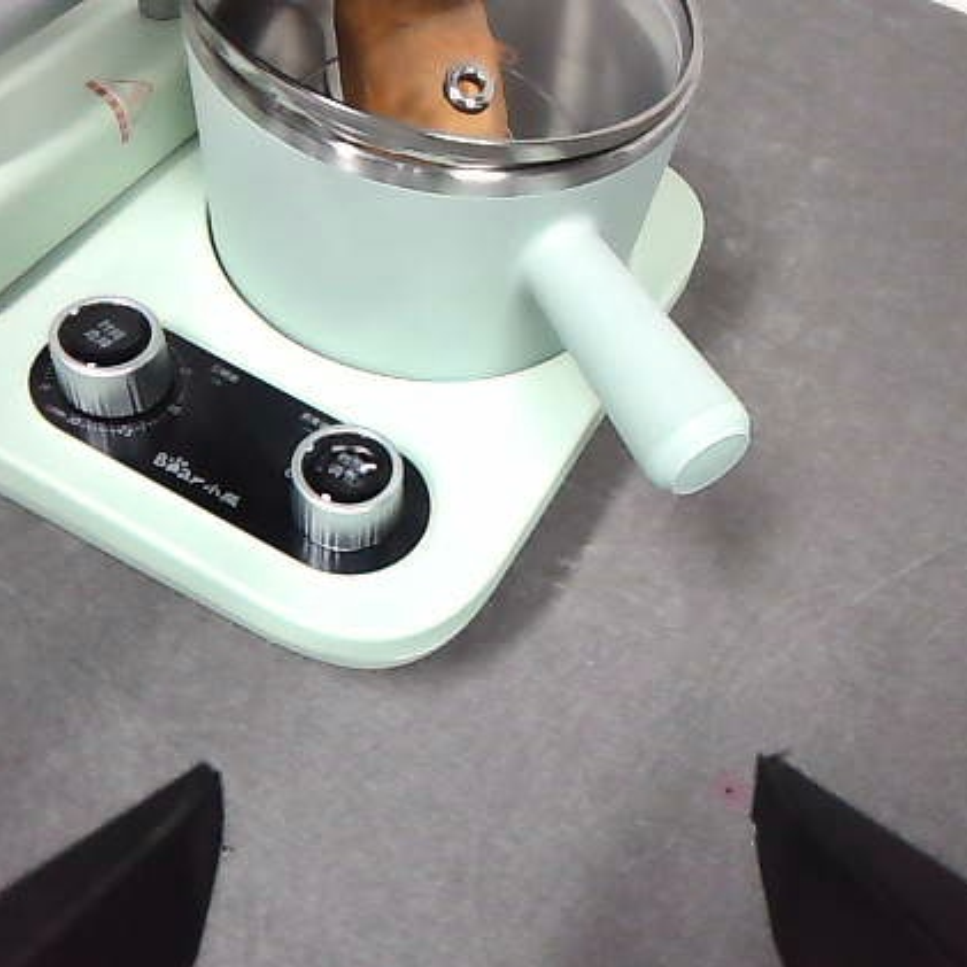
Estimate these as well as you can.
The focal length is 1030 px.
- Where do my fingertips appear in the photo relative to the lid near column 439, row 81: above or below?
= Below.
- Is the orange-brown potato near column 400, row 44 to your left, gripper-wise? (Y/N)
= Y.
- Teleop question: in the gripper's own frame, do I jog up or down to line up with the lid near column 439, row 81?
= up
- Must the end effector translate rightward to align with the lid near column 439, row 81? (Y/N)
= N.
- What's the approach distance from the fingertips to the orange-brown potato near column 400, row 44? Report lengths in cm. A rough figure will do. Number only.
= 24
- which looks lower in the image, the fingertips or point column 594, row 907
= Point column 594, row 907.
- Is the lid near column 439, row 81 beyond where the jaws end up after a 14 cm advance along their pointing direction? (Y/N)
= Y.
